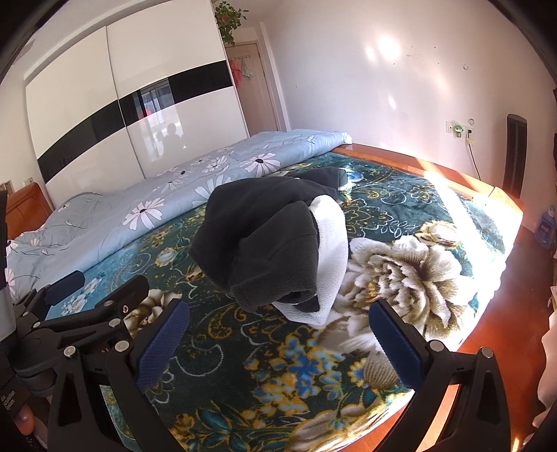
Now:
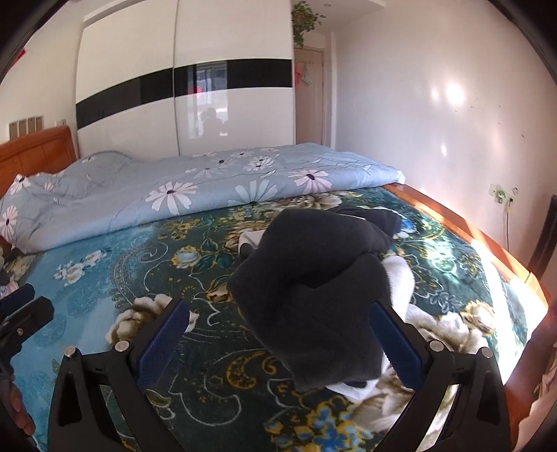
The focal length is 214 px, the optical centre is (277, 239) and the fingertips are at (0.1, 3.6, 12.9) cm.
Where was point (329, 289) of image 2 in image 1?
[261, 233]
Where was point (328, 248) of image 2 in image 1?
[259, 204]
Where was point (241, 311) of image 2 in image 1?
[211, 279]
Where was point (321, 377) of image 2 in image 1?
[255, 295]
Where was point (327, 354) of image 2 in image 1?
[259, 277]
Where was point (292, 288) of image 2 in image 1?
[237, 244]
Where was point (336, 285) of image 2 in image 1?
[266, 229]
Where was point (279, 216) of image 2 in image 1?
[214, 193]
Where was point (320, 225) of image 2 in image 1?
[248, 189]
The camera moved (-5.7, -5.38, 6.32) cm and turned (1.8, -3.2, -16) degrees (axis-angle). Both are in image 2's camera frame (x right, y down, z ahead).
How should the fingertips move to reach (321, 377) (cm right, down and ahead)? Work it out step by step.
Match in image 1: (255, 295)
Lens distortion: too large to triangulate
Depth by eye: about 14.0 cm
Right of the camera: about 3.5 cm
Down from the camera: about 10.9 cm
From the fingertips = (right, down, depth) - fingertips = (3.5, 10.9, 14.0) - (0.1, 3.6, 12.9) = (3.4, 7.3, 1.1) cm
Between the fingers? no
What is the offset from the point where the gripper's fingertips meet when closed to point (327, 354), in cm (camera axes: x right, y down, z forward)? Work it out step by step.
Match in image 1: (259, 277)
Lens distortion: too large to triangulate
Depth by eye: about 15.2 cm
Right of the camera: about 4.0 cm
Down from the camera: about 9.4 cm
From the fingertips = (right, down, depth) - fingertips = (4.0, 9.4, 15.2) - (0.1, 3.6, 12.9) = (3.9, 5.8, 2.3) cm
Between the fingers? no
